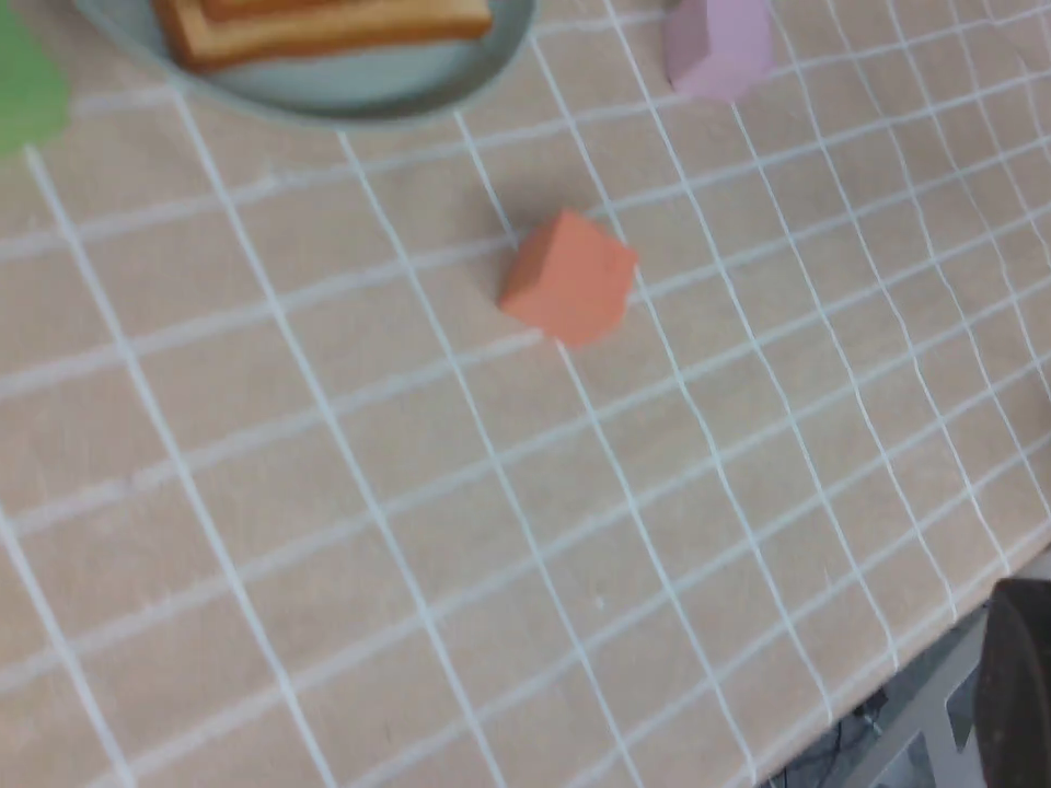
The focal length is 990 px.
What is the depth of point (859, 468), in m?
0.482
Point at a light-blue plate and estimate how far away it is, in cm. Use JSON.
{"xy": [393, 85], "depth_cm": 37.5}
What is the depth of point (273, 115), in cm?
33.6
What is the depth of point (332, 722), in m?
0.315
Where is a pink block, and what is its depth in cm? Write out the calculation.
Location: (704, 72)
Opposite edges: (665, 50), (771, 50)
Span in pixels = 771 - 665 = 106 px
Actual span ≈ 5.0 cm
Depth = focal length · actual span / span in pixels = 990 · 5.0 / 106 = 46.7 cm
